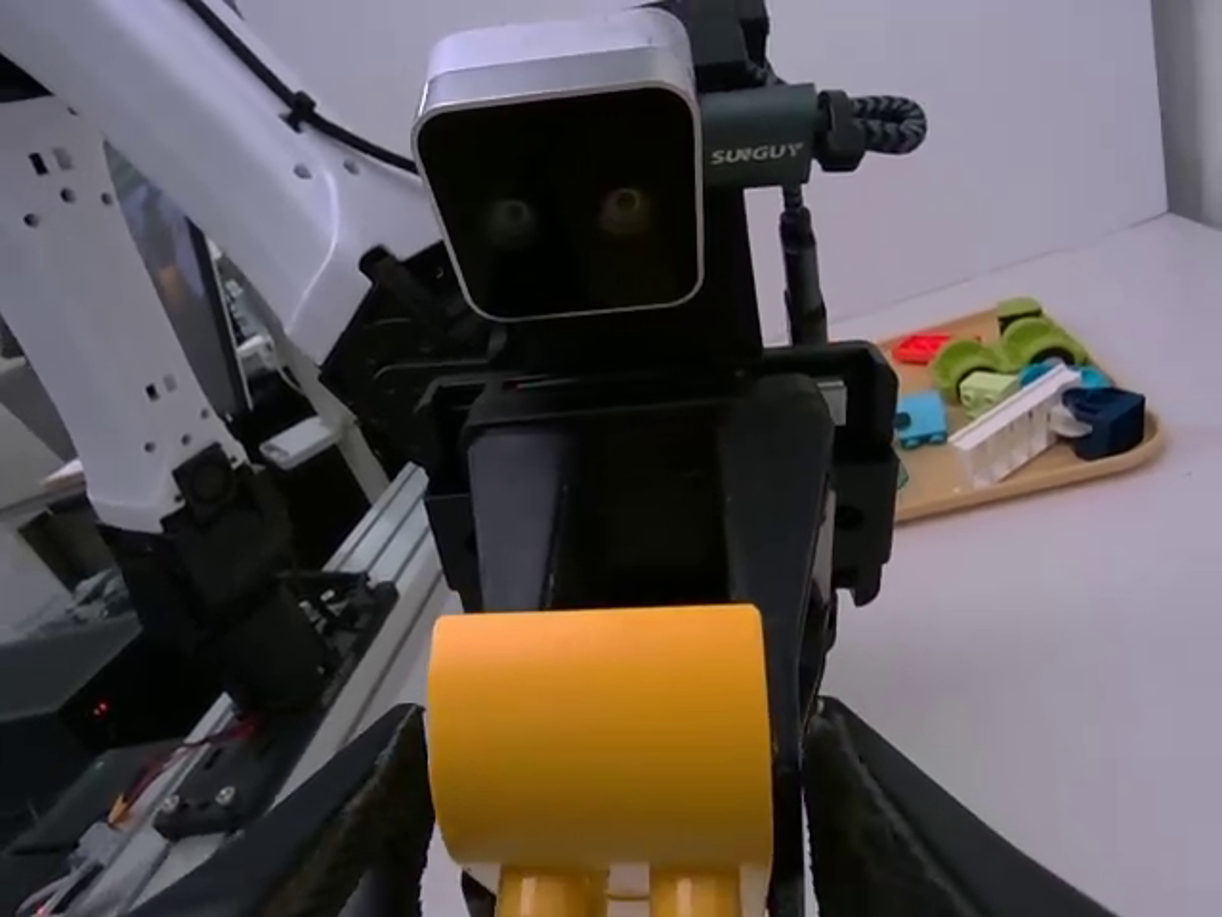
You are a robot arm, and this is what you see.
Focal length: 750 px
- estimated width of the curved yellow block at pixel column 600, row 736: 3.6 cm
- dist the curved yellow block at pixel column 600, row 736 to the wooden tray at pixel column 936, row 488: 43.8 cm
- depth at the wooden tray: 46.6 cm
